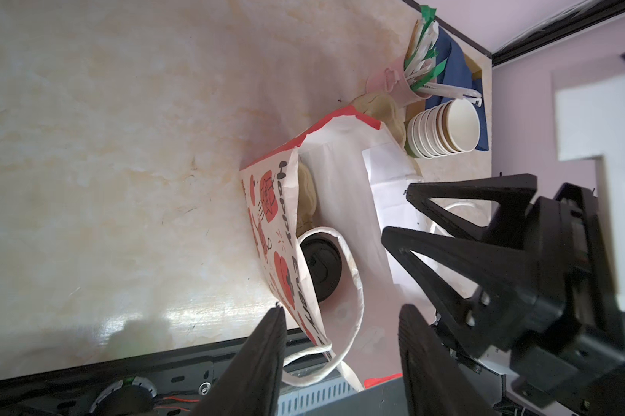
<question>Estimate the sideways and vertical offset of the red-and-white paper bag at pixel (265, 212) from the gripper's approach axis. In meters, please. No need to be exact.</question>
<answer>0.08 m left / 0.06 m down.</answer>
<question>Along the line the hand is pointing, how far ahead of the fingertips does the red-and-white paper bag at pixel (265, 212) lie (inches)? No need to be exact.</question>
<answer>6 in.</answer>
